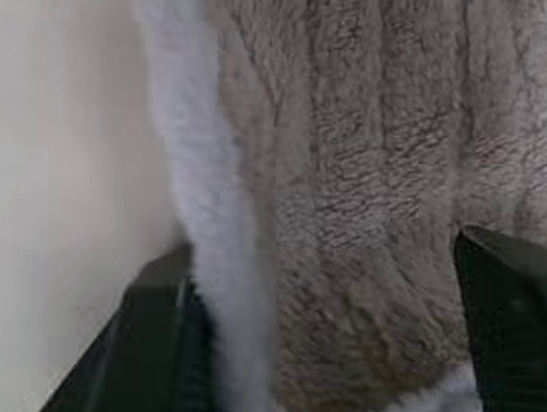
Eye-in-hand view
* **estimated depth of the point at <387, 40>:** 0.090 metres.
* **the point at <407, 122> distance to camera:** 0.093 metres.
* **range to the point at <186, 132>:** 0.087 metres.
